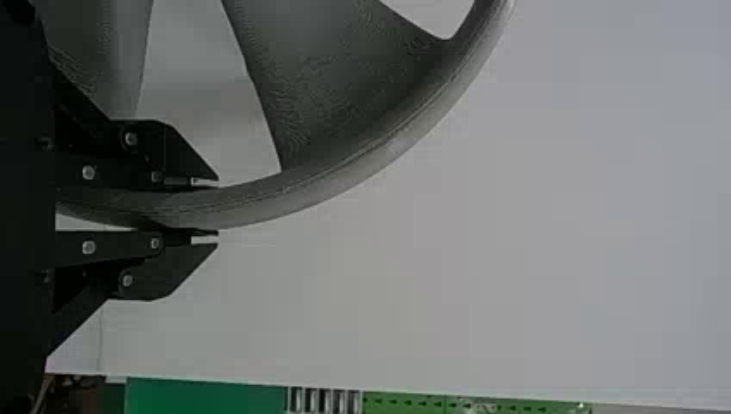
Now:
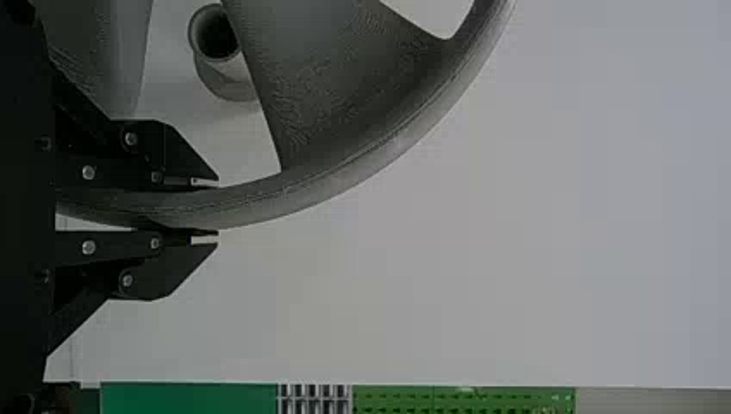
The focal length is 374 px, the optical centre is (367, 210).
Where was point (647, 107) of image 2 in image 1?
[682, 121]
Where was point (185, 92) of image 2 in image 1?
[226, 94]
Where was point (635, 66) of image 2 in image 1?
[669, 80]
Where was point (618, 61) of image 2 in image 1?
[652, 75]
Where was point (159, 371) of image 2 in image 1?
[185, 368]
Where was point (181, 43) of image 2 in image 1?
[226, 48]
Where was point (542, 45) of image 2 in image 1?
[576, 58]
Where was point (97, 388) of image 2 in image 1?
[123, 383]
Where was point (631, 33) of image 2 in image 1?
[666, 48]
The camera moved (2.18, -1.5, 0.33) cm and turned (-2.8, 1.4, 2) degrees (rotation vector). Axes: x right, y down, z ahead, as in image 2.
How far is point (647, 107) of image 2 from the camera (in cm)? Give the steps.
In image 1: (682, 121)
Lens distortion: small
With the camera's turn undone = (682, 121) rotated by (2.8, -1.4, -2) degrees = (667, 93)
Parallax in x = 667 - 647 = 20 px
Pixels from centre = 667 - 367 = 300 px
Depth = (focal length · move right - pixels from centre · move ahead) / parallax = (374 · 2.18 - 300 · 0.33) / 20 = (815.32 - 99) / 20 = 716.32 / 20 = 35.8 cm
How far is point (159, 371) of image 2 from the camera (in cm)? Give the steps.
In image 1: (185, 368)
Lens distortion: small
With the camera's turn undone = (185, 368) rotated by (2.8, -1.4, -2) degrees = (183, 355)
Parallax in x = 183 - 159 = 24 px
Pixels from centre = 183 - 367 = -184 px
Depth = (focal length · move right - pixels from centre · move ahead) / parallax = (374 · 2.18 - (-184) · 0.33) / 24 = (815.32 - (-60.72)) / 24 = 876.04 / 24 = 36.5 cm
